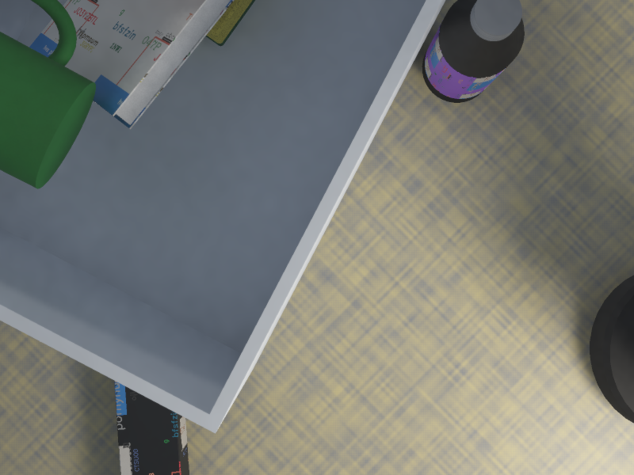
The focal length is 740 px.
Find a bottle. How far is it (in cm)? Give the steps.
Location: (472, 47)
Edge pixels: (439, 28), (508, 64)
Apparent size = sqrt((508 - 439)**2 + (64 - 28)**2) = 78 px
True size ~ 5.3 cm
Distance from the camera = focal length * true size / apparent size = 740 * 5.3 / 78 = 50.3 cm
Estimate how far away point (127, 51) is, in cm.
46.4
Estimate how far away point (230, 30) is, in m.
0.59
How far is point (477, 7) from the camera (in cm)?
46.4
